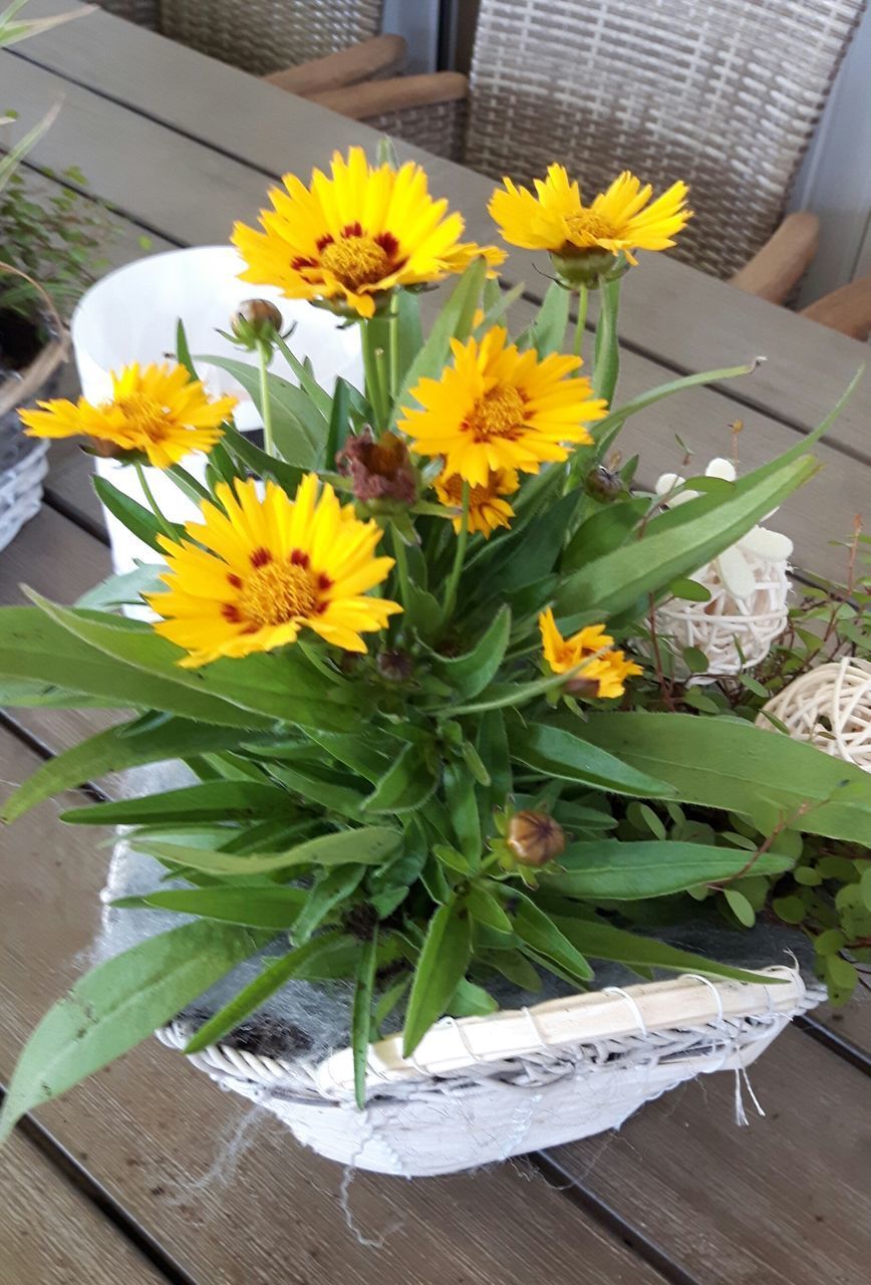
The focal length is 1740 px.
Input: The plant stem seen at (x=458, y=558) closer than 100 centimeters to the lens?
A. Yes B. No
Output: A
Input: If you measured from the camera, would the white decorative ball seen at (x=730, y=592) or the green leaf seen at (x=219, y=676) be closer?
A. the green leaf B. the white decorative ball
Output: A
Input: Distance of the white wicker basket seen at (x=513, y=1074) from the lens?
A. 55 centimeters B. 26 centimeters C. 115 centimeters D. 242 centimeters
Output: A
